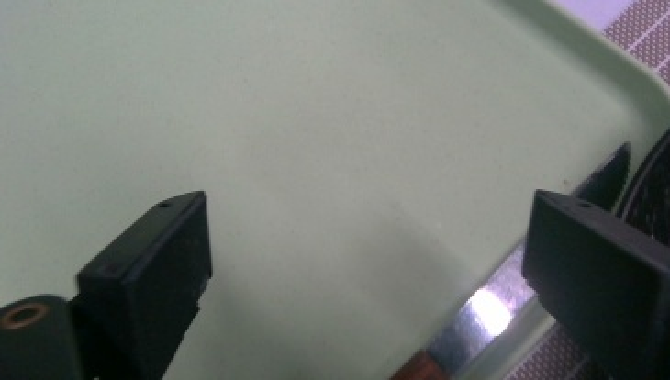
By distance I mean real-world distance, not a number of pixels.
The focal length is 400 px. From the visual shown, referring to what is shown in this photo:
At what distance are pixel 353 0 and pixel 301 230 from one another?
0.338ft

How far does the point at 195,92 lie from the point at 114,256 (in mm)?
114

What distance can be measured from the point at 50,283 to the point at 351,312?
0.116 m

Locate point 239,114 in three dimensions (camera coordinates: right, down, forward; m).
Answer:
(-0.039, -0.031, 0.164)

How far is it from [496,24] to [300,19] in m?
0.083

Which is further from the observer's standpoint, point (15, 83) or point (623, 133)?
point (15, 83)

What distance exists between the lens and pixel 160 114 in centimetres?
16.7

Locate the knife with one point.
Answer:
(483, 322)

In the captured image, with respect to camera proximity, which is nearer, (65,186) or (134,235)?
(134,235)

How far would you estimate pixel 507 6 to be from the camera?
0.544ft

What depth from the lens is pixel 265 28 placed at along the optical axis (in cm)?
17.4

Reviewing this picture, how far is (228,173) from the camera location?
15.8 cm

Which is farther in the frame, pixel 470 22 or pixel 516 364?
pixel 470 22

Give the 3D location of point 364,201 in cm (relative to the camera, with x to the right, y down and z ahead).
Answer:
(1.1, 0.4, 15.2)

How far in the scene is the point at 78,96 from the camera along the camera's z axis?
17.2cm

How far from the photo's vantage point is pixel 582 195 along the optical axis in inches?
5.74

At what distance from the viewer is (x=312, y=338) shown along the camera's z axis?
0.140m

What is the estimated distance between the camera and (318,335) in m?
0.140
